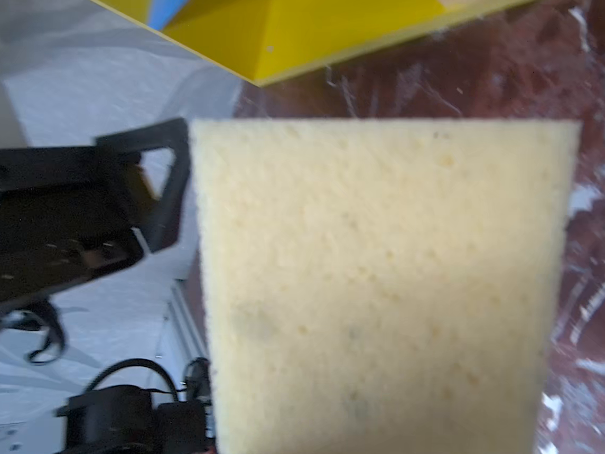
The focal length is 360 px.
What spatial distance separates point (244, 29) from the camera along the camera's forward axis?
524 millimetres

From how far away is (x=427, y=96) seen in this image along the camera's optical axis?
27.2cm

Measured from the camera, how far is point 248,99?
581 millimetres

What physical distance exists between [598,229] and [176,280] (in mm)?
709

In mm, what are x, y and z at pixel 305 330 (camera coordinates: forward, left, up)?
(72, -1, -20)

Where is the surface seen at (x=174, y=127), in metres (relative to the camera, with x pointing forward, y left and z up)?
(0.201, 0.061, 0.046)

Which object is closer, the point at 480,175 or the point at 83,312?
the point at 480,175

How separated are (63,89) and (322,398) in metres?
0.652

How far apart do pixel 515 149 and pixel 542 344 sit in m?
0.035

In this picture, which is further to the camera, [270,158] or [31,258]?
[31,258]

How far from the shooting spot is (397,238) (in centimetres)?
6.5

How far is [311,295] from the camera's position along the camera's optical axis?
0.233 feet

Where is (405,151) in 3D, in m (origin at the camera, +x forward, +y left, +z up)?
(0.063, -0.019, 0.012)

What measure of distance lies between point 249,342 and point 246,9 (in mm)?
533

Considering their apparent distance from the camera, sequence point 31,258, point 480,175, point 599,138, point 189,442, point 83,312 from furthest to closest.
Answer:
1. point 83,312
2. point 189,442
3. point 31,258
4. point 599,138
5. point 480,175

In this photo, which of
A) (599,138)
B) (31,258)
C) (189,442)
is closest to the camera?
(599,138)

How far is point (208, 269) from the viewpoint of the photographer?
7.8cm

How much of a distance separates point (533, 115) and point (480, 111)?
38 millimetres

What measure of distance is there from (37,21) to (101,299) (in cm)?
39.3

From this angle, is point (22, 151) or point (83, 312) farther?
point (83, 312)

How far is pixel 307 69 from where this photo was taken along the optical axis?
437 millimetres

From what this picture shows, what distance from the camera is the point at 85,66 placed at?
1.959 ft

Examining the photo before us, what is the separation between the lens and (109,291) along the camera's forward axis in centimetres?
70.0
